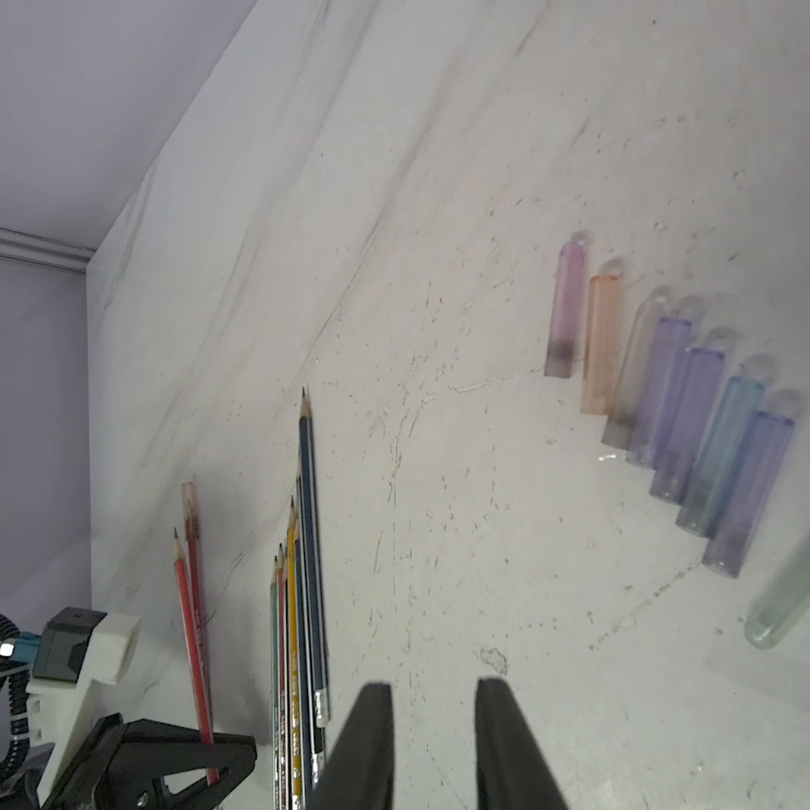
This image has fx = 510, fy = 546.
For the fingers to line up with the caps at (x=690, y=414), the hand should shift 8.4 centimetres to the right.
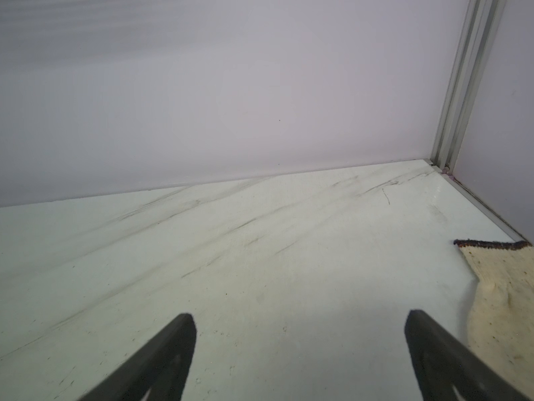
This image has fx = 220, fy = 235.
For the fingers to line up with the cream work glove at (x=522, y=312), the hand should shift 18.6 centimetres to the right.
